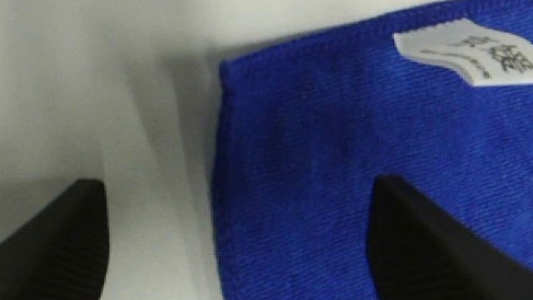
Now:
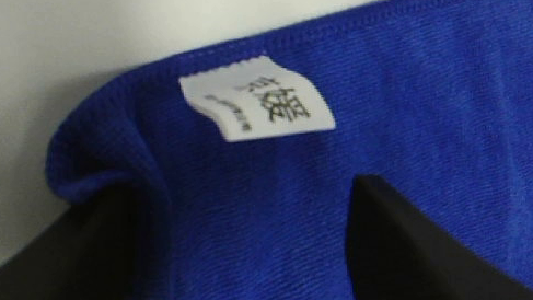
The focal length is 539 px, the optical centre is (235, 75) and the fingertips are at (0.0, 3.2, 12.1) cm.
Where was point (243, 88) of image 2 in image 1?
[460, 44]
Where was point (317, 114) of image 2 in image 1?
out of view
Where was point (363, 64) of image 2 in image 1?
out of view
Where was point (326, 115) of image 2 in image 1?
out of view
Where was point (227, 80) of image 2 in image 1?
[438, 38]
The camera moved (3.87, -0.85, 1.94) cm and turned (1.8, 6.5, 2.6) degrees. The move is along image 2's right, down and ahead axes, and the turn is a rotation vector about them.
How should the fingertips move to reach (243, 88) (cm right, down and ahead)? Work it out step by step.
Same point in image 1: (460, 44)
Lens distortion: small
With the camera's turn undone = (460, 44) rotated by (-1.8, -6.5, -2.6) degrees = (390, 53)
Parallax in x = 390 - 243 = 147 px
Pixels from centre = 390 - 235 = 155 px
Depth = (focal length * move right - pixels from centre * move ahead) / parallax = (539 * 3.87 - 155 * 1.94) / 147 = (2085.93 - 300.7) / 147 = 1785.23 / 147 = 12.1 cm
Right of the camera = (x - centre x) * depth / focal length = (243 - 235) * 12.1 / 539 = 0.2 cm
Down from the camera = (y - centre y) * depth / focal length = (88 - 75) * 12.1 / 539 = 0.3 cm
From the fingertips = (right, down, depth) - fingertips = (0.2, 0.3, 12.1) - (0.0, 3.2, 12.1) = (0.2, -2.9, 0.0) cm
If I closed now, would that point be between the fingertips? no
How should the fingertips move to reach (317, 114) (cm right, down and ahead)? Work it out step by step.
Same point in image 1: out of view, so can't triangulate
Depth by eye: about 11.2 cm
Right of the camera = (x - centre x) * depth / focal length = (317 - 235) * 11.2 / 539 = 1.7 cm
Down from the camera = (y - centre y) * depth / focal length = (114 - 75) * 11.2 / 539 = 0.8 cm
From the fingertips = (right, down, depth) - fingertips = (1.7, 0.8, 11.2) - (0.0, 3.2, 12.1) = (1.7, -2.4, -0.9) cm
If I closed now, would that point be between the fingertips? no
